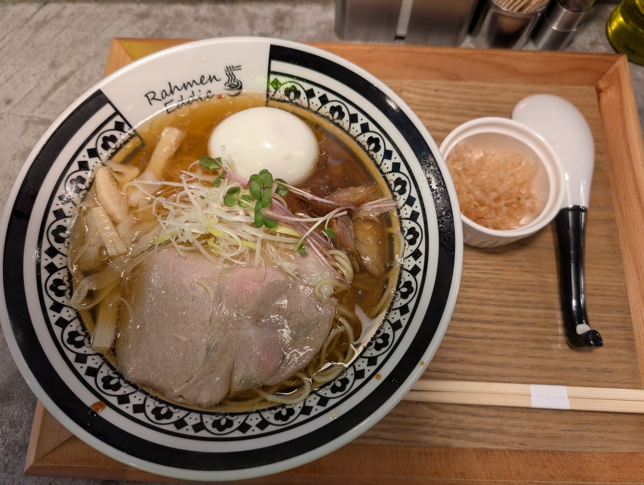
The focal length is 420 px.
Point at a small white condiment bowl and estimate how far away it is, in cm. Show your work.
Position in the image: (526, 149)
Endpoints: (491, 116), (530, 234)
Apparent size = sqrt((530 - 491)^2 + (234 - 116)^2) = 124 px
True size: about 7.2 cm
Depth = focal length * true size / apparent size = 420 * 7.2 / 124 = 24.4 cm
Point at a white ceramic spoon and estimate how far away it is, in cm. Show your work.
Position in the image: (574, 202)
Endpoints: (554, 96), (583, 345)
Apparent size = sqrt((583 - 554)^2 + (345 - 96)^2) = 251 px
True size: about 14.8 cm
Depth = focal length * true size / apparent size = 420 * 14.8 / 251 = 24.8 cm
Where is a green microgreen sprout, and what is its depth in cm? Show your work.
Position in the image: (265, 195)
Endpoints: (264, 225), (265, 169)
Apparent size = sqrt((265 - 264)^2 + (225 - 169)^2) = 56 px
True size: about 2.9 cm
Depth = focal length * true size / apparent size = 420 * 2.9 / 56 = 21.8 cm
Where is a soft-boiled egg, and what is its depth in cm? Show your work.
Position in the image: (266, 143)
Endpoints: (212, 133), (316, 154)
Apparent size = sqrt((316 - 212)^2 + (154 - 133)^2) = 106 px
True size: about 6.0 cm
Depth = focal length * true size / apparent size = 420 * 6.0 / 106 = 23.8 cm
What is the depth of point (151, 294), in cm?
22.3
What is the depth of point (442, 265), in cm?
19.6
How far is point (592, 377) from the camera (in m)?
0.230
